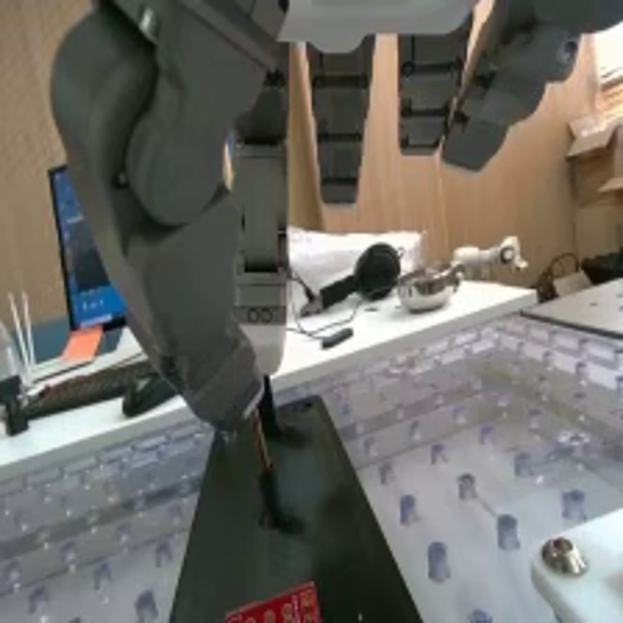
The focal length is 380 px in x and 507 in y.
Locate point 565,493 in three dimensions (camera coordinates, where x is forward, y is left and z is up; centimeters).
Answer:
(13.1, -8.7, -4.8)

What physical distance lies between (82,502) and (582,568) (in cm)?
23.7

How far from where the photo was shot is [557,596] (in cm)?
9.1

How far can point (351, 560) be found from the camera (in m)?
0.115

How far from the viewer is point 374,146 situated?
8.076ft

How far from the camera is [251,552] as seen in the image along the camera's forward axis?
0.129 metres

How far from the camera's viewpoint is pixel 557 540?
0.324ft

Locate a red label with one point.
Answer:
(282, 607)

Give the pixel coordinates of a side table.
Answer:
[326,365]

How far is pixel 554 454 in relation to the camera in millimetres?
151

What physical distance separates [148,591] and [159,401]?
0.483 metres

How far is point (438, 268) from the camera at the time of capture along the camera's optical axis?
0.735m

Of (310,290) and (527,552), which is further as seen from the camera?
(310,290)

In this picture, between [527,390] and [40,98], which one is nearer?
[527,390]

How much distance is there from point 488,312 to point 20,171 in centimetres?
287.8

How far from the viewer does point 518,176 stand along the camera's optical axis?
8.854 feet

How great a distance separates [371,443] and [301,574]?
0.086 metres

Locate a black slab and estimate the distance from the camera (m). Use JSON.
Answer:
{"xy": [349, 535], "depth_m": 0.125}

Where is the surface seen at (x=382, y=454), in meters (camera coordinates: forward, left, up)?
(0.184, -0.032, -0.053)
